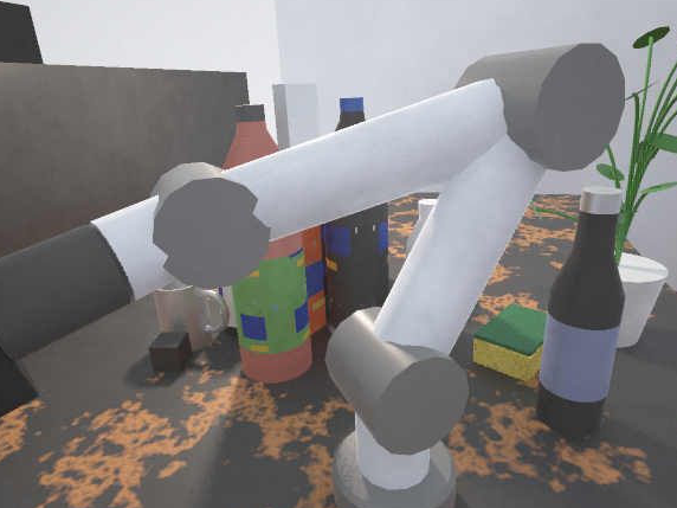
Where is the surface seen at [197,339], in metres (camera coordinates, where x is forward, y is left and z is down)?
(0.607, 0.191, 0.115)

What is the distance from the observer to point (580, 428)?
42.7 cm

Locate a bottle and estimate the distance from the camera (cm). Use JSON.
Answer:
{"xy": [582, 322], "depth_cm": 39.3}

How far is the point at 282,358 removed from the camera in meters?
0.525

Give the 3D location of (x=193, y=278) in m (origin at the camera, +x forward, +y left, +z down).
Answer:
(0.300, 0.097, 0.017)

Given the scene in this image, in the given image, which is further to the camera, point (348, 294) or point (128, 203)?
point (128, 203)

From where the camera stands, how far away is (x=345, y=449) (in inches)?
15.07

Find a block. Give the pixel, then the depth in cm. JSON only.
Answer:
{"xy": [171, 352], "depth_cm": 55.4}

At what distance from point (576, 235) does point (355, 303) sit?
0.300 metres

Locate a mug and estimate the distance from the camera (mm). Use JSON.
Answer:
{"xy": [189, 312], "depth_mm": 591}

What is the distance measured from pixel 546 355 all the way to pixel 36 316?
0.414 m

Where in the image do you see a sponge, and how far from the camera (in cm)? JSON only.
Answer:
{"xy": [511, 341], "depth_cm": 52.1}

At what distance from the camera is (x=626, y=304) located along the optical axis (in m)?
0.539

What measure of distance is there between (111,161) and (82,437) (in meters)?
0.681

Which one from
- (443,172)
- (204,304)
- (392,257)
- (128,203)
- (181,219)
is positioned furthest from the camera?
(128,203)

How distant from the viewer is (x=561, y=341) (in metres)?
0.411

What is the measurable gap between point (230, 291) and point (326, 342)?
0.486 feet

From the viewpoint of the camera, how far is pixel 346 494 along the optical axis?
0.343 metres

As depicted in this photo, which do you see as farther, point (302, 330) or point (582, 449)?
point (302, 330)

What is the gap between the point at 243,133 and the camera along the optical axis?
465 mm

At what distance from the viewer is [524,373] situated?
0.509 m
